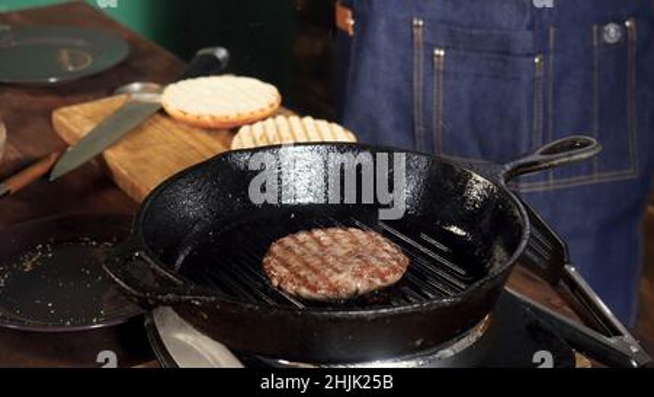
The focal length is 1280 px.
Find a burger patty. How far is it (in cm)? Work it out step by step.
Pixel: (333, 263)
Opposite edges: (263, 265), (407, 261)
Size in pixels = sqrt((407 - 263)**2 + (265 - 261)**2) = 144 px
Real size ~ 11.1 cm
Distance from the camera = focal length * real size / size in pixels = 1280 * 11.1 / 144 = 98.7 cm
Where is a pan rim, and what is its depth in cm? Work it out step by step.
Pixel: (339, 311)
Opposite edges: (132, 230), (525, 245)
Size in pixels = sqrt((525 - 132)**2 + (245 - 230)**2) = 393 px
Real size ~ 26.4 cm
Distance from the camera = focal length * real size / size in pixels = 1280 * 26.4 / 393 = 86.0 cm
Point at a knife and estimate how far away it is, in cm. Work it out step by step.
Pixel: (135, 112)
Opposite edges: (50, 175), (224, 48)
Size in pixels = sqrt((224 - 50)**2 + (175 - 48)**2) = 215 px
Real size ~ 22.4 cm
Distance from the camera = focal length * real size / size in pixels = 1280 * 22.4 / 215 = 133.4 cm
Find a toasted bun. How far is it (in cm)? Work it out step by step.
Pixel: (289, 133)
Opposite edges: (234, 137), (353, 134)
Size in pixels = sqrt((353 - 234)**2 + (137 - 134)**2) = 119 px
Real size ~ 12.1 cm
Distance from the camera = focal length * real size / size in pixels = 1280 * 12.1 / 119 = 130.2 cm
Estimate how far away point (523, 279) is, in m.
1.122
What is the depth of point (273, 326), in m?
0.838
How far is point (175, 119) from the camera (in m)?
1.351
